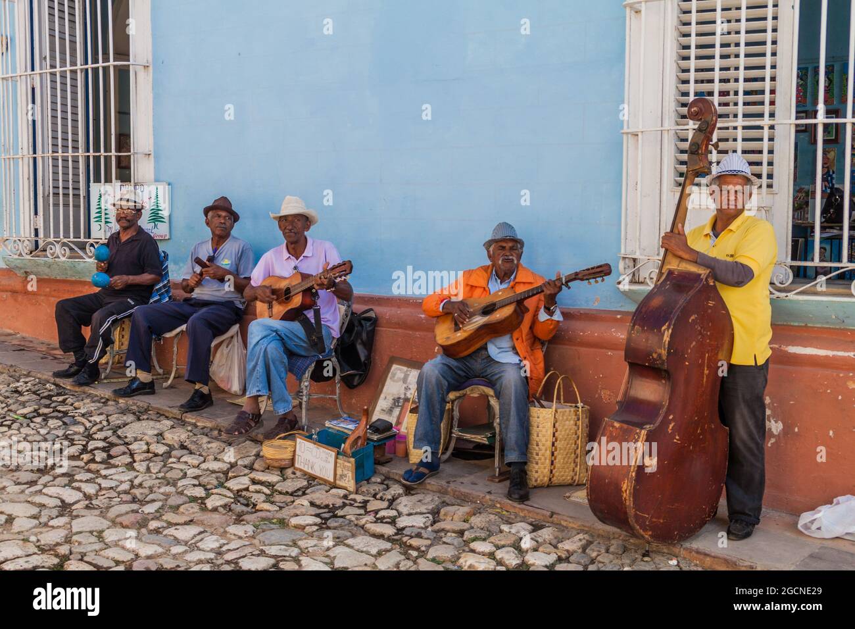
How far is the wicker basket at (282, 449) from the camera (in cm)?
475.8
